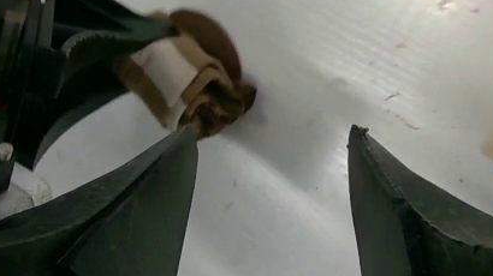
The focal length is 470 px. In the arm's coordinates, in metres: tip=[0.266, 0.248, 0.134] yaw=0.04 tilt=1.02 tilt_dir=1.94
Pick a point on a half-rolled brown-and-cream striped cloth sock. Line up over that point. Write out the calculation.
Half-rolled brown-and-cream striped cloth sock: pixel (185, 76)
Going straight down, the gripper lands at: (383, 129)
Gap right in the picture ≈ -0.089 m
Gap up in the picture ≈ 0.028 m
Picture right, in the arm's axes = (cos(yaw), sin(yaw)) = (cos(0.04), sin(0.04)) = (0.999, 0.040)
Picture up, in the arm's axes = (-sin(yaw), cos(yaw)) = (-0.040, 0.999)
Move = gap right × picture right + gap up × picture up = -0.089 × (0.999, 0.040) + 0.028 × (-0.040, 0.999) = (-0.090, 0.024) m
Target = tip + move = (0.266, 0.248) + (-0.090, 0.024) = (0.176, 0.272) m
Length of the move = √((-0.090)² + 0.024²) = 0.093 m
Lined up before moving (within 0.02 m)? 0.093 ≥ 0.02, so no
